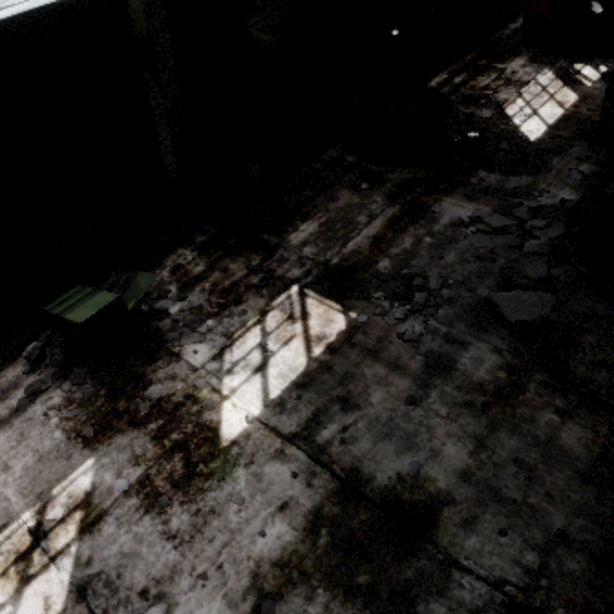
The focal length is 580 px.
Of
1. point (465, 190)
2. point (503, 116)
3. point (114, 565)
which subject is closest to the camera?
point (114, 565)

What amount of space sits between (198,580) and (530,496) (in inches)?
145

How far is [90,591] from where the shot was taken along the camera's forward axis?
20.7 ft

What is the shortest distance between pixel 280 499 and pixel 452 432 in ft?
7.31

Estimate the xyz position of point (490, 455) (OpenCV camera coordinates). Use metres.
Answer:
(2.08, 1.67, 7.28)

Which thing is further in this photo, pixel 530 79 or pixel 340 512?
pixel 530 79

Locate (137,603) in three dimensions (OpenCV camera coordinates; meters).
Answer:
(-1.74, 2.97, 6.20)

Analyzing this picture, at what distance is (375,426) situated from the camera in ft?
24.9

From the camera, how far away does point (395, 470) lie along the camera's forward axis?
7182 millimetres

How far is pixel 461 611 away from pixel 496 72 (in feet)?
42.6

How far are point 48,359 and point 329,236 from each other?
5067mm

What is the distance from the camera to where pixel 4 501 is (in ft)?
23.1

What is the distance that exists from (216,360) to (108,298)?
180 cm

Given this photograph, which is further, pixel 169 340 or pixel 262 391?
pixel 169 340

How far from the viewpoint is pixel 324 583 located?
6329 millimetres

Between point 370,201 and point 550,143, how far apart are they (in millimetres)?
4188

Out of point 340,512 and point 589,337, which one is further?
point 589,337

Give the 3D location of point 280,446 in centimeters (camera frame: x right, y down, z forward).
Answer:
(-36, 167, 745)

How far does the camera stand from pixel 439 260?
9783 mm

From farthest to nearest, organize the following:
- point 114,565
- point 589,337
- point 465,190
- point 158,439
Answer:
point 465,190 → point 589,337 → point 158,439 → point 114,565

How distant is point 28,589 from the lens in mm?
6331

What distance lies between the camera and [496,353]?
836cm

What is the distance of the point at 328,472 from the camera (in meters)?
7.19
